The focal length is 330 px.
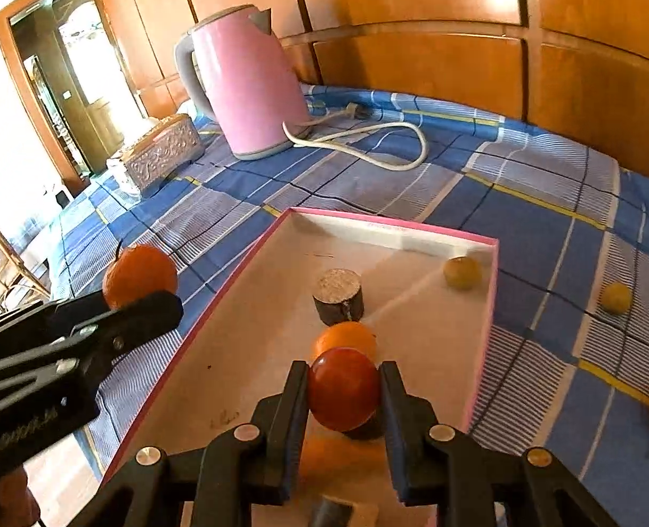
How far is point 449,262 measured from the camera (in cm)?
23.0

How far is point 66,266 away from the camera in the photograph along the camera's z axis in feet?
1.459

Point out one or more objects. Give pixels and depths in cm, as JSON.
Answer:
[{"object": "red tomato", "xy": [343, 396], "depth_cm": 10.3}, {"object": "tan fruit", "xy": [462, 273], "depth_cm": 22.2}, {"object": "dark stump", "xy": [337, 298], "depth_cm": 21.5}, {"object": "tray", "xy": [388, 226], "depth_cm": 26.6}]

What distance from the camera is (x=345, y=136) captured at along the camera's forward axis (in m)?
0.458

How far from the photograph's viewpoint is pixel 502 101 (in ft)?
1.190

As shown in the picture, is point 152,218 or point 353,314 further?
point 152,218

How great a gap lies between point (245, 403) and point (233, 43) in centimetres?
43.4

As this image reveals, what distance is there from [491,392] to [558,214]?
19.9 cm

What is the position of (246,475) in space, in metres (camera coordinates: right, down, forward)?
(-0.019, 0.049, 0.064)

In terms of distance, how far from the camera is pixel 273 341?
232 millimetres

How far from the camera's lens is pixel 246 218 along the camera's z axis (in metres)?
0.361

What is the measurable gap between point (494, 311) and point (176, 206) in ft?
1.429

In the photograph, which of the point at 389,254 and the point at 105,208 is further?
the point at 105,208

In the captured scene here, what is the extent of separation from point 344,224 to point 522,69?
1.058 ft

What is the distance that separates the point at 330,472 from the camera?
0.158 m

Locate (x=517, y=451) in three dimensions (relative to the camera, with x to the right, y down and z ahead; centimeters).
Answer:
(10.8, 10.5, 14.0)

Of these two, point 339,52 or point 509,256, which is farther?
point 339,52

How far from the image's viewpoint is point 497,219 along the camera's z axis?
0.897ft
